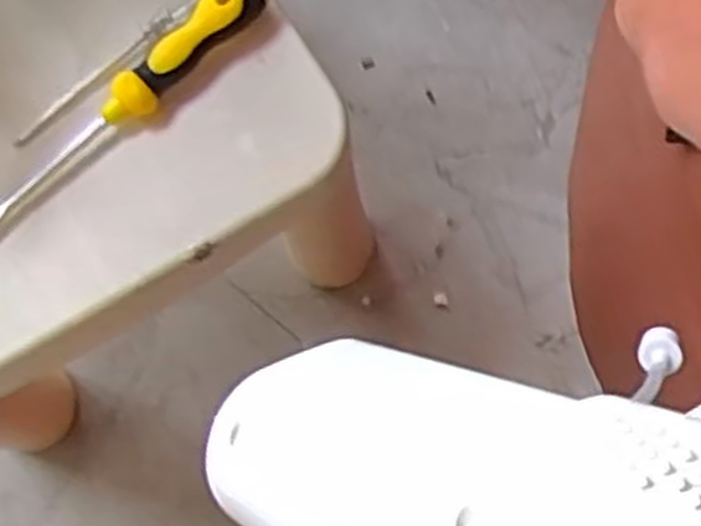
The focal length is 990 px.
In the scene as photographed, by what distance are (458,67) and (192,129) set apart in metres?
0.290

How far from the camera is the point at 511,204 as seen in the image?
25.59 inches

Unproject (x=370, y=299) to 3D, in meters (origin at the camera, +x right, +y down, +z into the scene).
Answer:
(0.013, 0.024, 0.644)

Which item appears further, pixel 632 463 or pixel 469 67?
pixel 469 67

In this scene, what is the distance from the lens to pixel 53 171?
0.417m

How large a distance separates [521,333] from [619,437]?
45.0 centimetres

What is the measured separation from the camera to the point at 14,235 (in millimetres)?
411

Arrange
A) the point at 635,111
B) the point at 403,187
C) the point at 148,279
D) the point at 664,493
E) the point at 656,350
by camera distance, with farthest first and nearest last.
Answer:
the point at 403,187 > the point at 635,111 > the point at 148,279 > the point at 656,350 > the point at 664,493

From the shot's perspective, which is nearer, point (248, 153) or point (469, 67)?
point (248, 153)

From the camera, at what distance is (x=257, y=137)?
1.393ft

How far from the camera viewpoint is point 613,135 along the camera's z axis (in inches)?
23.05

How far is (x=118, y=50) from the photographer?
42.7 cm

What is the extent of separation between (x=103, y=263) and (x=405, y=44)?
33.1 cm

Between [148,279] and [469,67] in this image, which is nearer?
[148,279]

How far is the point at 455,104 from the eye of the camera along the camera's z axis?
0.660 meters

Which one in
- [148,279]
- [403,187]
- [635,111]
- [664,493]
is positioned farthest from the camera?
[403,187]

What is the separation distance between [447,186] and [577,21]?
150mm

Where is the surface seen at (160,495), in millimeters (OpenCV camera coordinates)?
(-118, 145, 623)

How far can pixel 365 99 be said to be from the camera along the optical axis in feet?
2.177

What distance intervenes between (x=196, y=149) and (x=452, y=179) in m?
0.264

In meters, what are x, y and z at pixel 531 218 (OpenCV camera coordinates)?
(0.119, -0.029, 0.650)

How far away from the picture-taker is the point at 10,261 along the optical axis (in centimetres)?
40.9

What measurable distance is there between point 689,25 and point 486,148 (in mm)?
508
